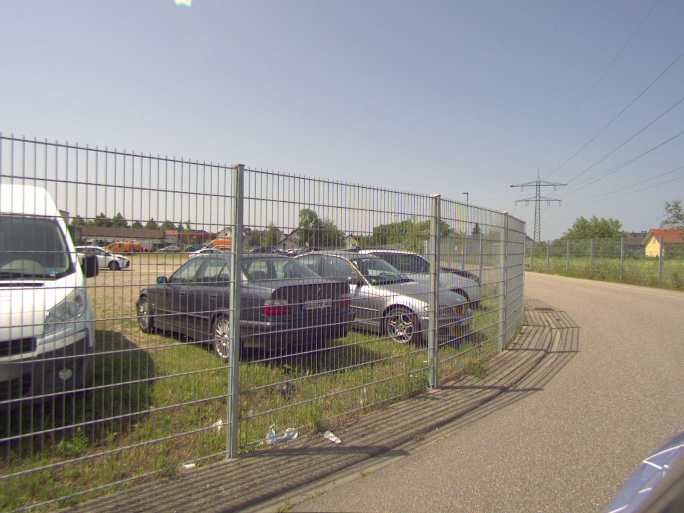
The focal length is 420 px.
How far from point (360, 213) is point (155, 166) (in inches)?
73.1

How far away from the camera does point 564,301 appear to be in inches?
521

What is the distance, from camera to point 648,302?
1317cm

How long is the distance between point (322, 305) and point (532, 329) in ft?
16.2

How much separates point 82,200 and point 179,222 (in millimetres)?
582

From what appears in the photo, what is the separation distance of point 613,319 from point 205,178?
33.0 ft

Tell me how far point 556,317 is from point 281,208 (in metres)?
9.03

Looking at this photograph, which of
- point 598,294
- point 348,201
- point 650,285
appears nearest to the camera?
point 348,201

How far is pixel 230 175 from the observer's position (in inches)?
117

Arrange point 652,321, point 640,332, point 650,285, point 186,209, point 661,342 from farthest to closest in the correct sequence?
point 650,285 → point 652,321 → point 640,332 → point 661,342 → point 186,209

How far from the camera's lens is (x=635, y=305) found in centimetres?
1255

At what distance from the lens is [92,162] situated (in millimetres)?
2466

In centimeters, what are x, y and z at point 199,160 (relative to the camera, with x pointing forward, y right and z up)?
(284, -98, 63)

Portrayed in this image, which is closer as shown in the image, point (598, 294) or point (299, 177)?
point (299, 177)

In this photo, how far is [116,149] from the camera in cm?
253

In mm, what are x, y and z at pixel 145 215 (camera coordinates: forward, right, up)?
(2654, -1263, 254)

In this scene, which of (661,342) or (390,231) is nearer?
(390,231)

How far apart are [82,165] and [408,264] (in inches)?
113

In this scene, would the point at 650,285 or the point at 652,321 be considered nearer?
the point at 652,321

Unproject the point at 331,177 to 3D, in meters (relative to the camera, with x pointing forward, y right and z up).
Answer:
(3.61, -0.09, 0.65)

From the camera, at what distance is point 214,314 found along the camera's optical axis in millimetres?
5603

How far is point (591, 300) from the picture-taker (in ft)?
44.1

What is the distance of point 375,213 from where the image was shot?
4047 millimetres
